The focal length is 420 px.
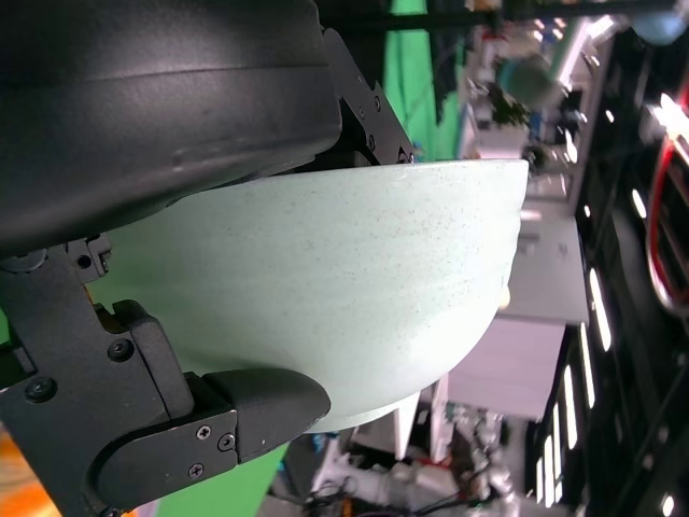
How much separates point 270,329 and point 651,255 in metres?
4.71

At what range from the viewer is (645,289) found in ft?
13.23

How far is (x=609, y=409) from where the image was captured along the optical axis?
454.3 centimetres

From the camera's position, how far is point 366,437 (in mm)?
3086

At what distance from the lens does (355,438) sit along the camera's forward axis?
3095 millimetres

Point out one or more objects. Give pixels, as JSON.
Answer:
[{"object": "bowl", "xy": [324, 280]}]

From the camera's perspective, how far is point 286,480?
4.586ft

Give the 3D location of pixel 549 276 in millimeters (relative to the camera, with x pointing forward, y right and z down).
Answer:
(1225, 573, 48)

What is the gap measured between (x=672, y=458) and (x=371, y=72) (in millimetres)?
4336

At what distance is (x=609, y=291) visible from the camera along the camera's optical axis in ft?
14.91

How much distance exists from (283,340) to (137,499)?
0.124 feet

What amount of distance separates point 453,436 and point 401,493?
540 millimetres

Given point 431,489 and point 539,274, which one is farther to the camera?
point 431,489

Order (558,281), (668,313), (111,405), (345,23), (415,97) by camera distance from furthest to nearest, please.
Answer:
1. (668,313)
2. (558,281)
3. (415,97)
4. (345,23)
5. (111,405)

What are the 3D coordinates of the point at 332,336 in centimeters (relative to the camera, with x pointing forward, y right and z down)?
(9.3, -0.4, 1.7)

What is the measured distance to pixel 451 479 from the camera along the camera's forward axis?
233.0cm

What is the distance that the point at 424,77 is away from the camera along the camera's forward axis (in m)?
0.88

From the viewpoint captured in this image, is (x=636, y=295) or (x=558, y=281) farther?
(x=636, y=295)
